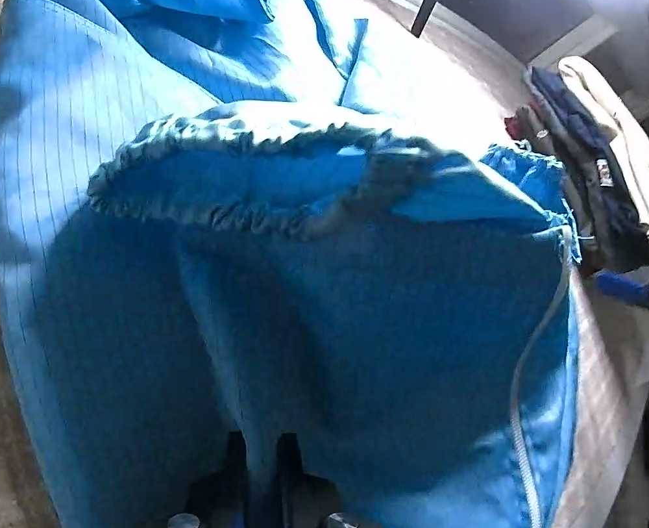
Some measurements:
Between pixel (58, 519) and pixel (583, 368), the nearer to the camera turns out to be pixel (58, 519).
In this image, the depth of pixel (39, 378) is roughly 3.9 in.
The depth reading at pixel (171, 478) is 4.1 in.
